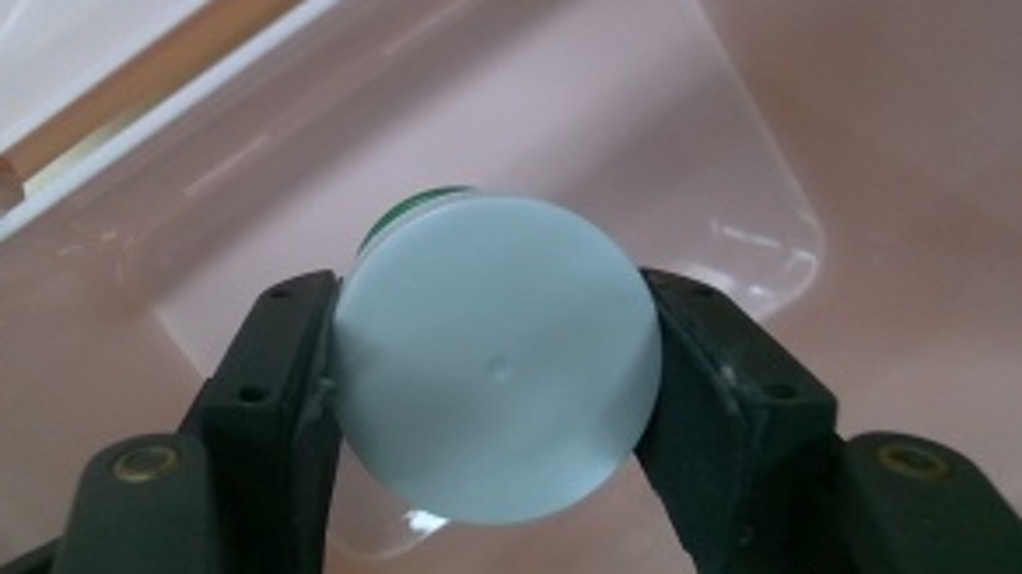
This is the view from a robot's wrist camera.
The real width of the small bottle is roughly 3.7 centimetres.
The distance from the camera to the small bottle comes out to 8.4 centimetres.
